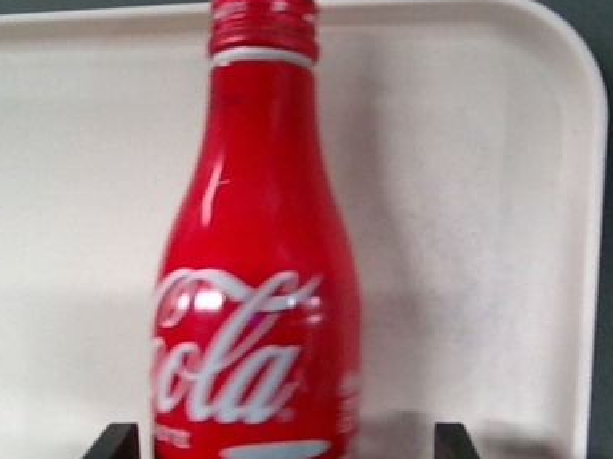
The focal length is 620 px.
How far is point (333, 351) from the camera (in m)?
0.14
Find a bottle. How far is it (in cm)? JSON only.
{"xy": [255, 368], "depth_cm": 13.0}
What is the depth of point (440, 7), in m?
0.17
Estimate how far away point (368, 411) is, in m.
0.18
